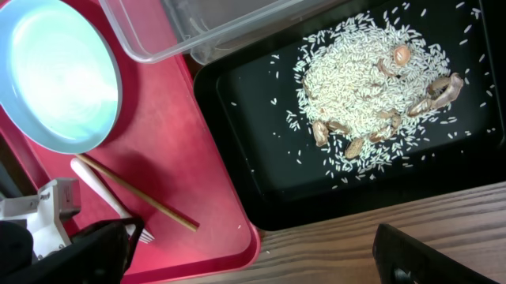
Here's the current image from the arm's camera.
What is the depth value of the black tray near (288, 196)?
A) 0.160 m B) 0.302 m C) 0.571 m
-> B) 0.302 m
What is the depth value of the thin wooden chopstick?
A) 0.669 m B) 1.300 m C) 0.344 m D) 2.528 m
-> C) 0.344 m
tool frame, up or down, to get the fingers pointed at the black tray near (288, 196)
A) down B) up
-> A) down
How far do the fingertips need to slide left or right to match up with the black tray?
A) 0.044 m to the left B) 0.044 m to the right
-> B) 0.044 m to the right
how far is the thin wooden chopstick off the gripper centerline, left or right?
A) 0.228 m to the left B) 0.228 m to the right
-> A) 0.228 m to the left
